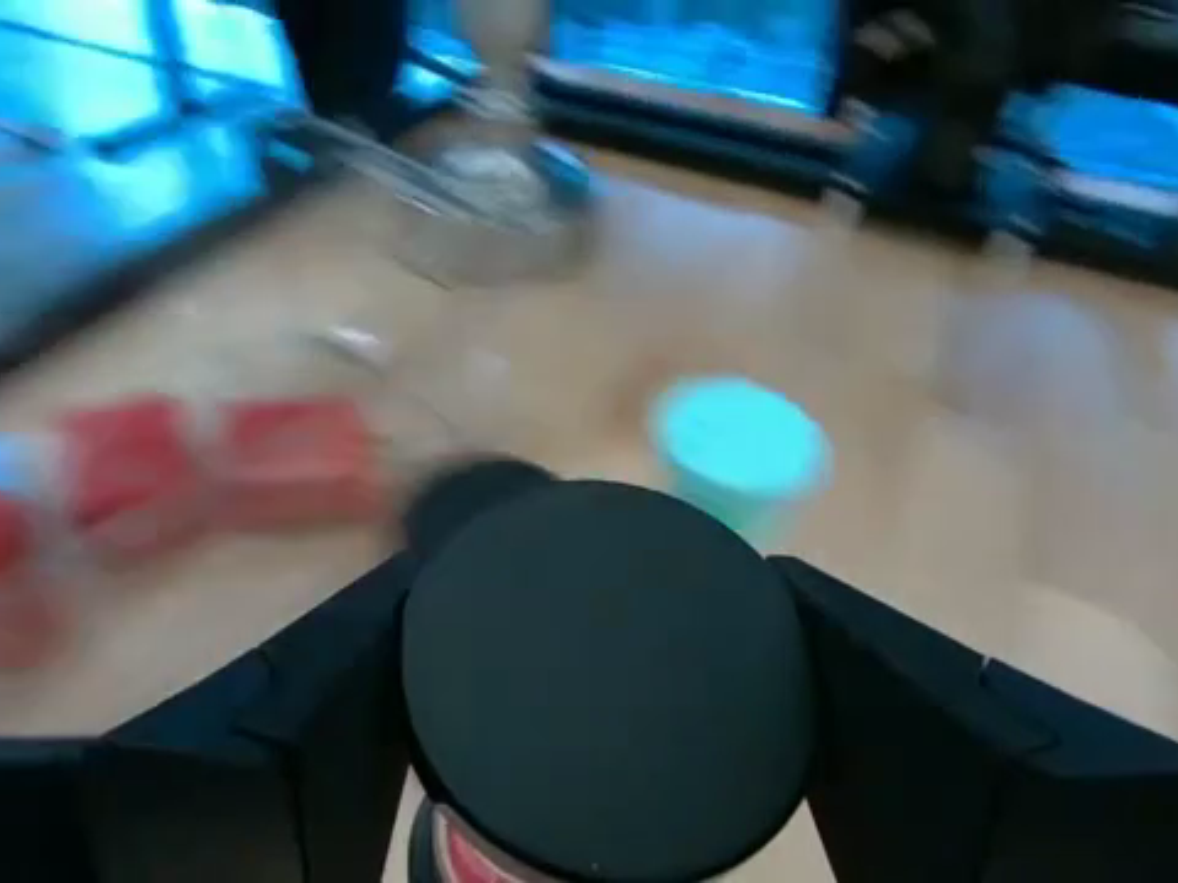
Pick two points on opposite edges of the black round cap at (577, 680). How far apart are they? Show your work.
True span: about 4.3 cm
Opposite edges: (403, 680), (808, 680)
Span in pixels = 808 - 403 = 405 px
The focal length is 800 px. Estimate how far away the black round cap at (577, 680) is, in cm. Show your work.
Depth = focal length * true span / span in pixels = 800 * 4.3 / 405 = 8.5 cm
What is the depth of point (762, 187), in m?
0.576
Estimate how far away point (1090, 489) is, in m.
0.351
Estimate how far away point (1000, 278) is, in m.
0.495
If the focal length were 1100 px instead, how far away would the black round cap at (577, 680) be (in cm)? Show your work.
Depth = focal length * true span / span in pixels = 1100 * 4.3 / 405 = 11.7 cm
